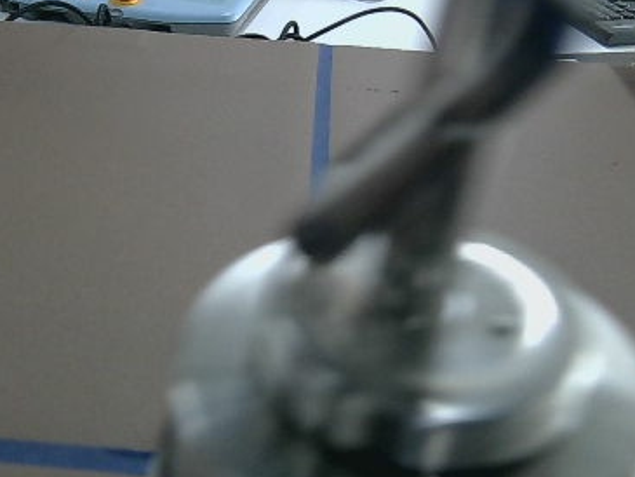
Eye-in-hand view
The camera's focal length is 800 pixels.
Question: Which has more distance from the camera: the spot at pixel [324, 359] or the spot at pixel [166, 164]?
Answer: spot at pixel [166, 164]

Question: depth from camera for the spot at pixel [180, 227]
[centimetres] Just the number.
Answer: 39.7

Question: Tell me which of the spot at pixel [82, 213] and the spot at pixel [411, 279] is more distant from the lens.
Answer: spot at pixel [82, 213]

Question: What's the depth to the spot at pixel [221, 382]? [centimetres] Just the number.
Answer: 17.3

